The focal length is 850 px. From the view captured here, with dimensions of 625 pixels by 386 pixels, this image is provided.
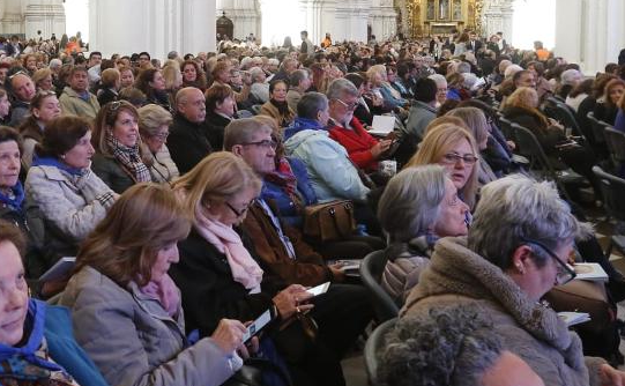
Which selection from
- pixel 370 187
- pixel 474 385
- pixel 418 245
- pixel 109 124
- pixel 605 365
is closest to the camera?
pixel 474 385

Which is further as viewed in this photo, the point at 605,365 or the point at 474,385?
the point at 605,365

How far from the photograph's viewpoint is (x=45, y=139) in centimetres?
417

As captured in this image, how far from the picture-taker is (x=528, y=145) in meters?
7.60

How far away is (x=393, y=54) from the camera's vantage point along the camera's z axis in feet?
63.3

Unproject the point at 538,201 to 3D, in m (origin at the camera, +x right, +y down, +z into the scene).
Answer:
(0.66, 0.02, 2.63)

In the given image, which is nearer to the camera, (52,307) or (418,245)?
(52,307)

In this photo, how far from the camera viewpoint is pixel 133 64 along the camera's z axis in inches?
445

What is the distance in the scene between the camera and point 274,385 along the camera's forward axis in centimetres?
318

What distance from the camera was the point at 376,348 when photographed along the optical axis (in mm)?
2532

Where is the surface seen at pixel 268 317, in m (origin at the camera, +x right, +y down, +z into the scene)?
(-0.16, 0.42, 2.97)

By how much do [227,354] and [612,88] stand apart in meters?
6.79

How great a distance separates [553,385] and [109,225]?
54.0 inches

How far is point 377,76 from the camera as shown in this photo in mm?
10781

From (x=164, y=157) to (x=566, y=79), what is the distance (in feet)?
23.4

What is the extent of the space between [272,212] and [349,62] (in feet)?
36.6

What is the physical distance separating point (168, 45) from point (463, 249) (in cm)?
1170

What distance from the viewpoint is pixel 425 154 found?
14.6 ft

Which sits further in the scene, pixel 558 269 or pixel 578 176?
pixel 578 176

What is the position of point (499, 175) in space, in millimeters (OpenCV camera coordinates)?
(1336, -145, 6409)

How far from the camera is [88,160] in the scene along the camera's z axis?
4.27 m

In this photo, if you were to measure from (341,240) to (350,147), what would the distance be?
199 cm

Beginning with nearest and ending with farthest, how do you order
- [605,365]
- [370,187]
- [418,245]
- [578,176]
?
1. [605,365]
2. [418,245]
3. [370,187]
4. [578,176]
